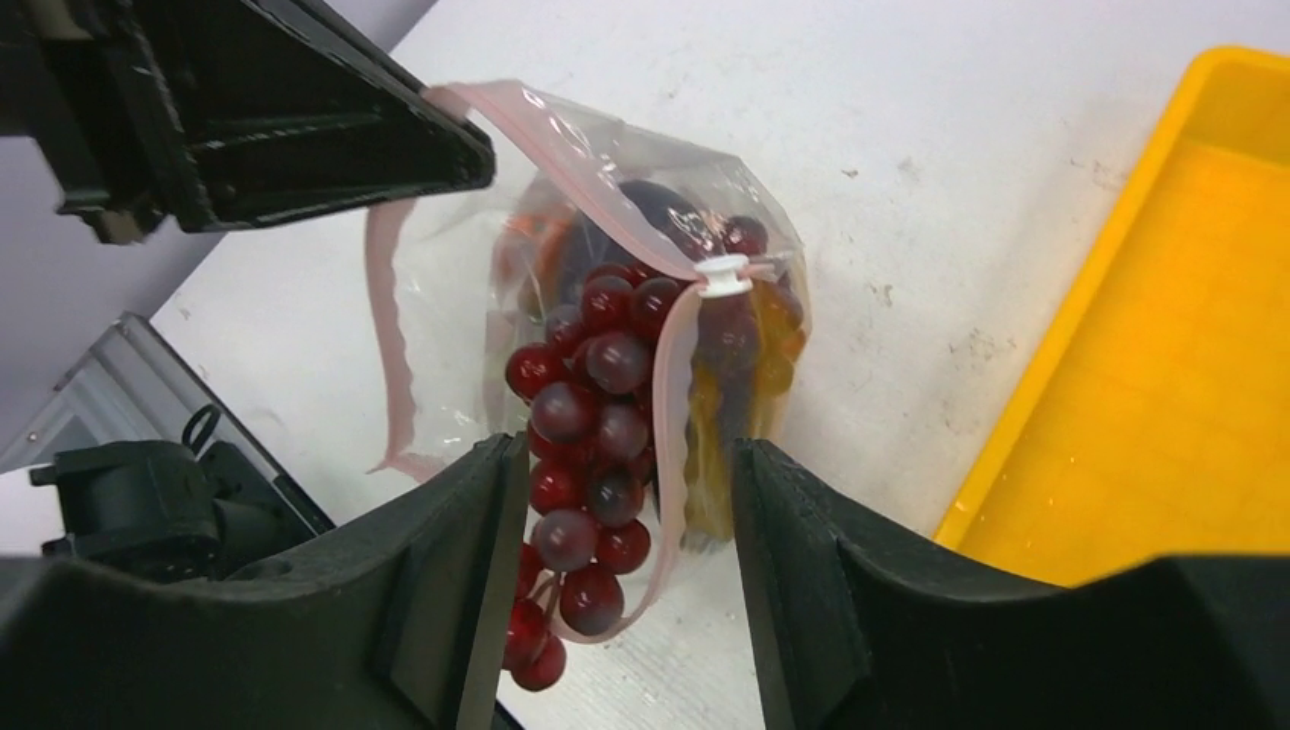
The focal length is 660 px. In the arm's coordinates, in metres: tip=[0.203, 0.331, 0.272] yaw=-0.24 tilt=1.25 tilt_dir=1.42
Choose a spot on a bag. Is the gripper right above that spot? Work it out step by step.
Bag: at (589, 289)
Where the gripper would land: (663, 476)
Error right in the picture ≈ -0.028 m
Error up in the picture ≈ 0.066 m
Picture right, in the arm's axes = (cos(yaw), sin(yaw)) = (cos(-0.24), sin(-0.24)) = (0.971, -0.238)
Picture up, in the arm's axes = (-sin(yaw), cos(yaw)) = (0.238, 0.971)
Move = error right × picture right + error up × picture up = -0.028 × (0.971, -0.238) + 0.066 × (0.238, 0.971) = (-0.011, 0.071) m
Goal = tip + move = (0.203, 0.331) + (-0.011, 0.071) = (0.192, 0.402) m
Distance to move = √((-0.011)² + 0.071²) = 0.072 m
Lined up (within 0.02 m)? 0.072 ≥ 0.02, so no
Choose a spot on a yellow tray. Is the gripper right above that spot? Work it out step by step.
Yellow tray: at (1131, 470)
Where the gripper would land: (663, 476)
Error right in the picture ≈ 0.208 m
Error up in the picture ≈ 0.037 m
Picture right, in the arm's axes = (cos(yaw), sin(yaw)) = (cos(-0.24), sin(-0.24)) = (0.971, -0.238)
Picture up, in the arm's axes = (-sin(yaw), cos(yaw)) = (0.238, 0.971)
Move = error right × picture right + error up × picture up = 0.208 × (0.971, -0.238) + 0.037 × (0.238, 0.971) = (0.211, -0.014) m
Goal = tip + move = (0.203, 0.331) + (0.211, -0.014) = (0.414, 0.317) m
Distance to move = √(0.211² + (-0.014)²) = 0.211 m
Lined up (within 0.02 m)? 0.211 ≥ 0.02, so no
